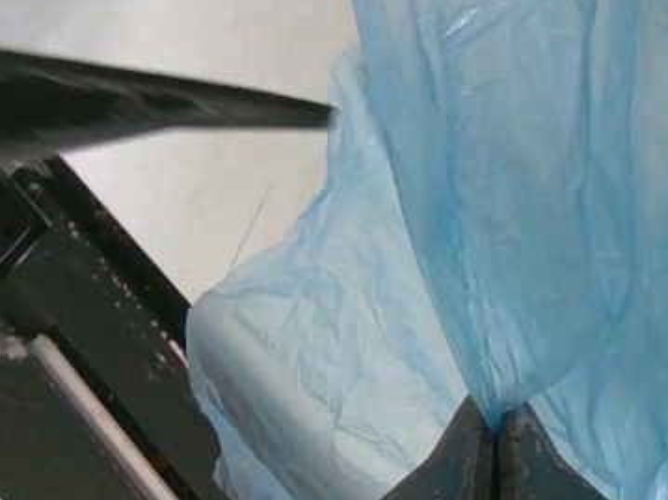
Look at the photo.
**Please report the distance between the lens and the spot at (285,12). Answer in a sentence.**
The distance from the camera to the spot at (285,12) comes out to 44.8 cm.

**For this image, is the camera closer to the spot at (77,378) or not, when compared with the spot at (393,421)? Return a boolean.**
false

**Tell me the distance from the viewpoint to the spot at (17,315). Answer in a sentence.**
The spot at (17,315) lies at roughly 46.3 cm from the camera.

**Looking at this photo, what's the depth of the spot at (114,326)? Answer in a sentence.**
The camera sees the spot at (114,326) at a depth of 43.9 cm.

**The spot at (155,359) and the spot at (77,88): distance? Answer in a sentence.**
Measured point to point, the spot at (155,359) and the spot at (77,88) are 31.3 cm apart.

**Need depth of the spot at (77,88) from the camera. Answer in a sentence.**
The depth of the spot at (77,88) is 12.6 cm.

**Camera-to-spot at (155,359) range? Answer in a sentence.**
Along the camera's viewing axis, the spot at (155,359) is 42.4 cm out.

